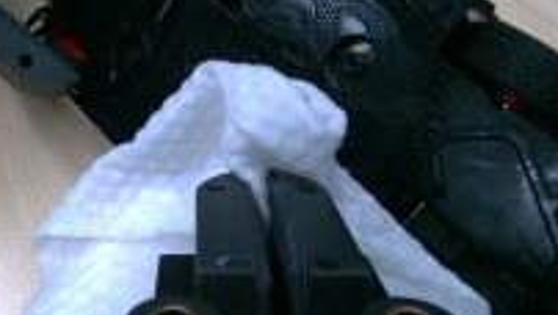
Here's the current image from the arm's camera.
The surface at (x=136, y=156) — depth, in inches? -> It's about 3.7 inches away.
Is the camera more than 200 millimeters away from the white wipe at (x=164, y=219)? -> nope
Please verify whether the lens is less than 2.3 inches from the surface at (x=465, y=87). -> nope
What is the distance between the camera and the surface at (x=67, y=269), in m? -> 0.089 meters or so.
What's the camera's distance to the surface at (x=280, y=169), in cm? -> Approximately 9.4 centimeters.
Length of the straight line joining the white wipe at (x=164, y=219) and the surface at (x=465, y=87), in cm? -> Around 5.2 centimeters, point to point.
